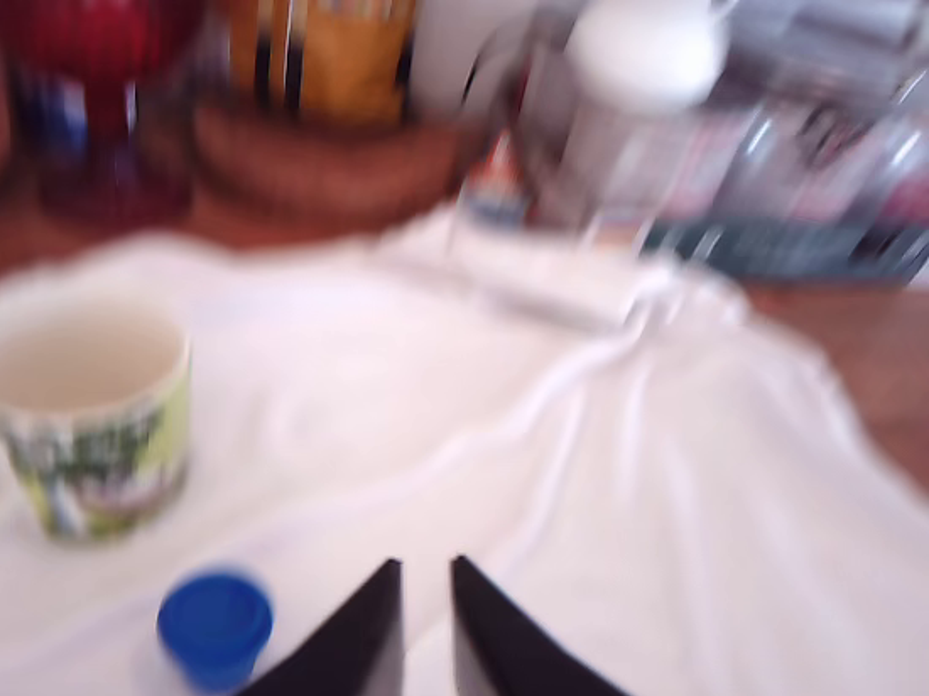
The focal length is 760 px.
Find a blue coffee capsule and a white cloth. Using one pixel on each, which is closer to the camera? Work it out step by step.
Blue coffee capsule: at (213, 629), depth ≈ 25.2 cm
White cloth: at (608, 505), depth ≈ 36.0 cm
Depths: 25.2 < 36.0
Closer: blue coffee capsule
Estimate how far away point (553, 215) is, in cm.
51.3
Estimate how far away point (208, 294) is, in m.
0.429
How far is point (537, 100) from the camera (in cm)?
53.1
